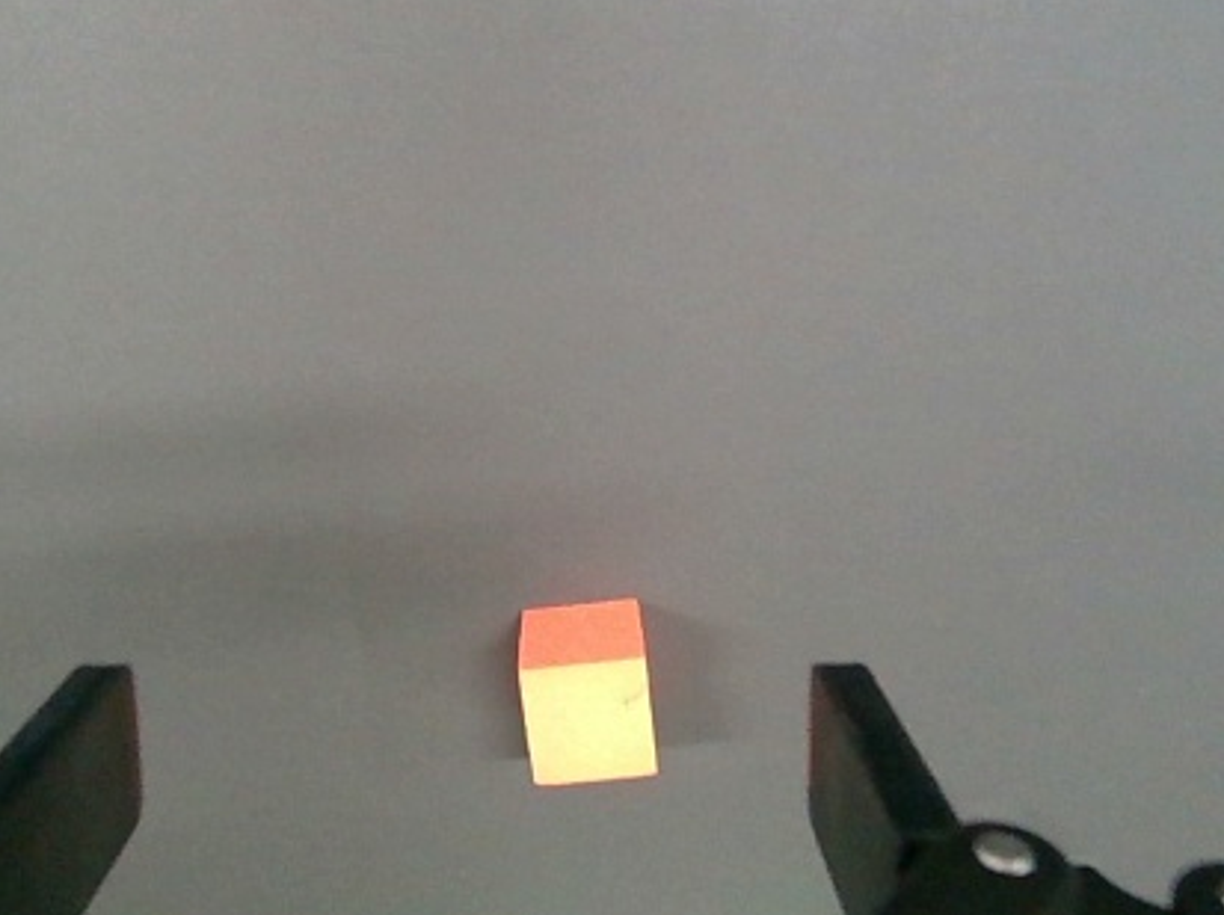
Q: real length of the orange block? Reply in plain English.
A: I make the orange block about 0.08 m.
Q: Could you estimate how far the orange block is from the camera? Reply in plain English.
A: Roughly 0.55 m.
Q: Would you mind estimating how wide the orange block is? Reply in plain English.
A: About 0.06 m, judging by the image.
